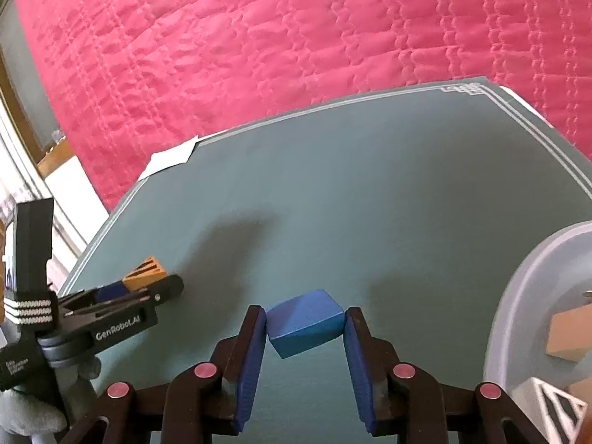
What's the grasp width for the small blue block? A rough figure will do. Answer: The real width of the small blue block is roughly 0.03m.
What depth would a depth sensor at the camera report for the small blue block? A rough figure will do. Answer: The distance between the lens and the small blue block is 0.11m.
